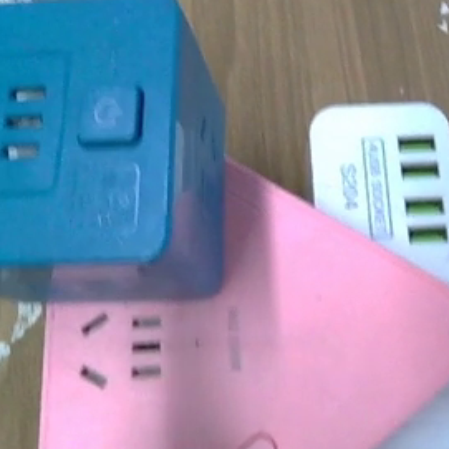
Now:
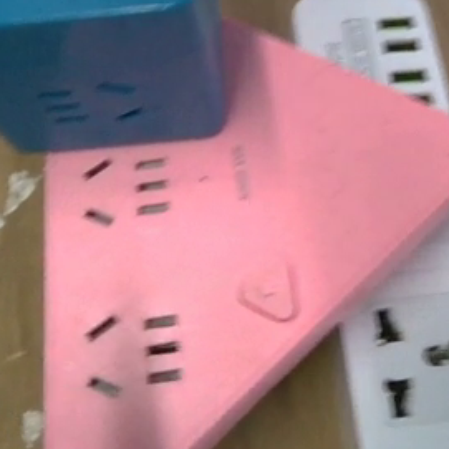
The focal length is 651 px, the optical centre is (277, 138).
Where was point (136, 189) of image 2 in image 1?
[131, 350]
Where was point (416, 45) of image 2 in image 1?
[437, 170]
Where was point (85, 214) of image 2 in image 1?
[80, 372]
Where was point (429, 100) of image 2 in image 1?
[444, 235]
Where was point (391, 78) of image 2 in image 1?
[406, 206]
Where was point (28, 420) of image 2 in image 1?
out of view
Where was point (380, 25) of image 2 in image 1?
[400, 144]
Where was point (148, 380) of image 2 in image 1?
out of view
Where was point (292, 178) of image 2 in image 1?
[286, 349]
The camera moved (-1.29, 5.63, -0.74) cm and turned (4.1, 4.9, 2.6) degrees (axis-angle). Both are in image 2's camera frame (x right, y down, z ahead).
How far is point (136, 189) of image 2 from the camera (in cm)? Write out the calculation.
Same point in image 1: (131, 350)
Lens distortion: small
Without the rotation = (131, 350) rotated by (-4.1, -4.9, -2.6) degrees = (78, 417)
Parallax in y = 417 - 189 = 228 px
Pixels from centre = 417 - 138 = 279 px
Depth = (focal length × move down - pixels from centre × move ahead) / parallax = (651 × 5.63 - 279 × (-0.74)) / 228 = (3665.13 - (-206.46)) / 228 = 3871.59 / 228 = 17.0 cm
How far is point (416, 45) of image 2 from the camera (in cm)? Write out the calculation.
Same point in image 1: (437, 170)
Lens distortion: small
Without the rotation = (437, 170) rotated by (-4.1, -4.9, -2.6) degrees = (382, 210)
Parallax in y = 210 - 45 = 165 px
Pixels from centre = 210 - 138 = 72 px
Depth = (focal length × move down - pixels from centre × move ahead) / parallax = (651 × 5.63 - 72 × (-0.74)) / 165 = (3665.13 - (-53.28)) / 165 = 3718.41 / 165 = 22.5 cm
